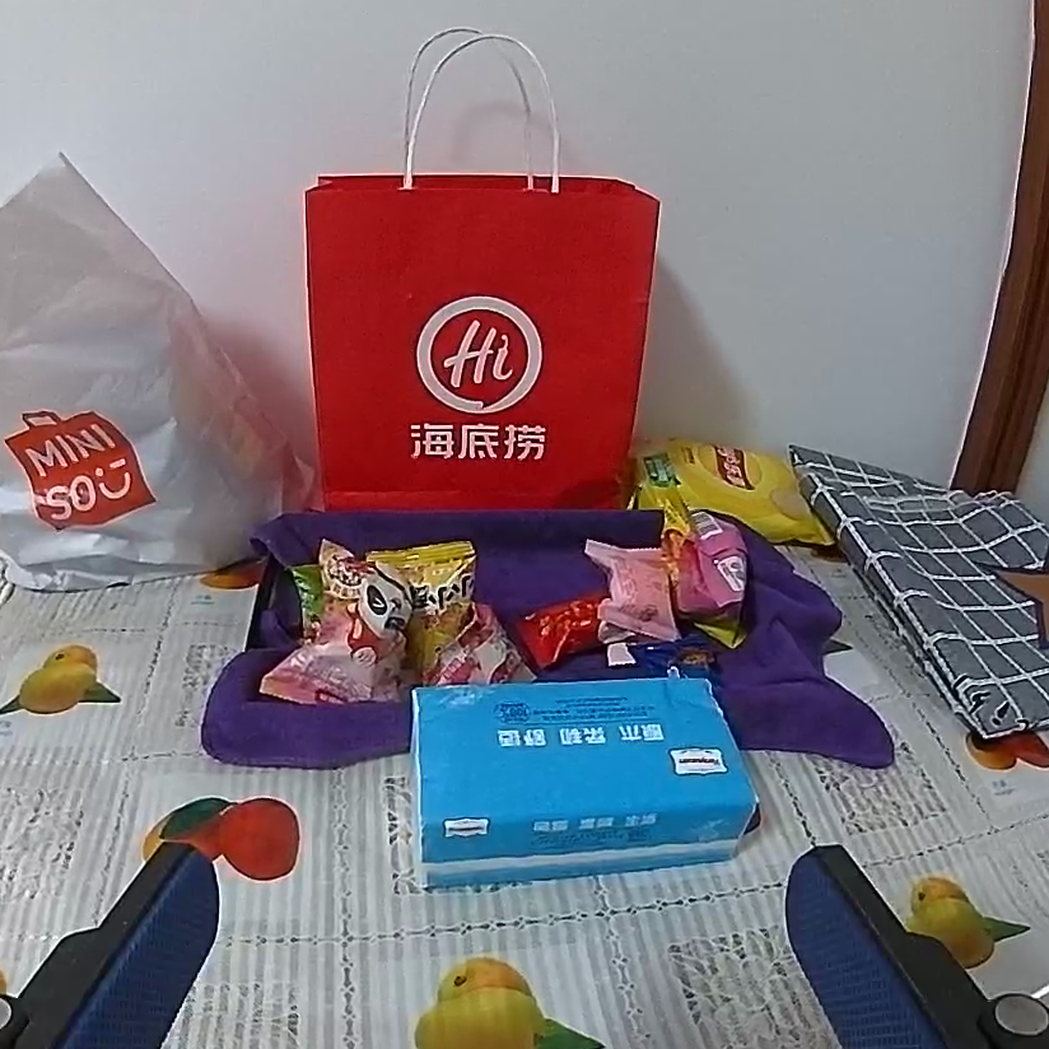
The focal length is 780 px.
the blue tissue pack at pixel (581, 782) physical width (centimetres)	9.3
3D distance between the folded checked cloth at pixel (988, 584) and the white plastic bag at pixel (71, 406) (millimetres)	708
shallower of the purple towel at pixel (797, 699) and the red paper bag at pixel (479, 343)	purple towel
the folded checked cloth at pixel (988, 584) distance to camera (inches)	22.6
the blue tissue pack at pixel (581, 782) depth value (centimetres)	34.0
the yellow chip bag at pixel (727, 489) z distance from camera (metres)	0.615
